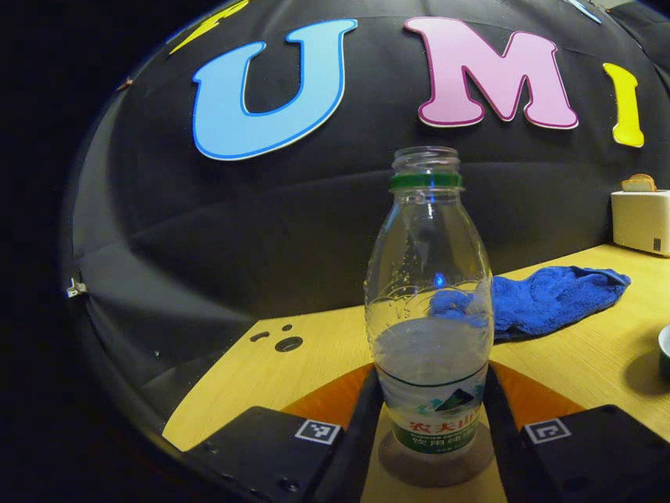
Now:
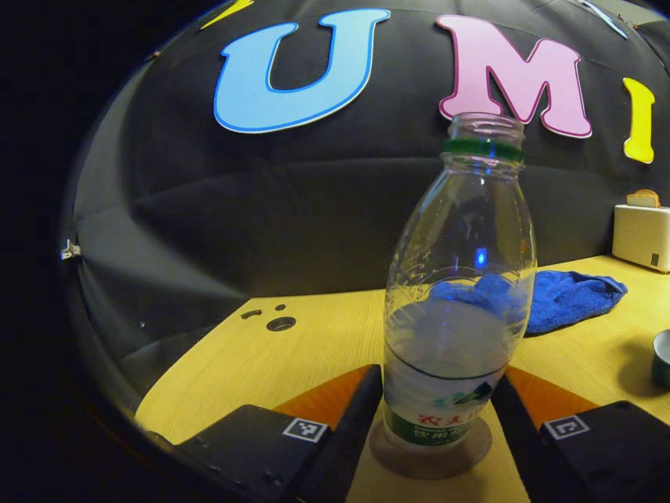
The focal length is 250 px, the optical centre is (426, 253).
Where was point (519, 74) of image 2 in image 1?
[496, 70]
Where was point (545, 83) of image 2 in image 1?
[524, 77]
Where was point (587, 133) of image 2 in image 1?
[573, 123]
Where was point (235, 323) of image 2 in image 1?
[245, 346]
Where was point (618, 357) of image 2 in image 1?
[625, 353]
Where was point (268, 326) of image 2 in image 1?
[276, 347]
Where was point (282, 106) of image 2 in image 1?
[260, 129]
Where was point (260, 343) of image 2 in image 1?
[270, 364]
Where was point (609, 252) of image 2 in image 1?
[610, 241]
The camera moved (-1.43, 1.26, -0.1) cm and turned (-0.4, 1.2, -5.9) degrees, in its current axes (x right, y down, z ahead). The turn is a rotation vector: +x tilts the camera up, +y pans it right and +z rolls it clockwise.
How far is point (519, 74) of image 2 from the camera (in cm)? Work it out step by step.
Same point in image 1: (496, 70)
Lens distortion: too large to triangulate
Estimated depth ≈ 31.1 cm
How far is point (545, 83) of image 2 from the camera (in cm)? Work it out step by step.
Same point in image 1: (524, 77)
Lens distortion: too large to triangulate
Estimated depth ≈ 32.4 cm
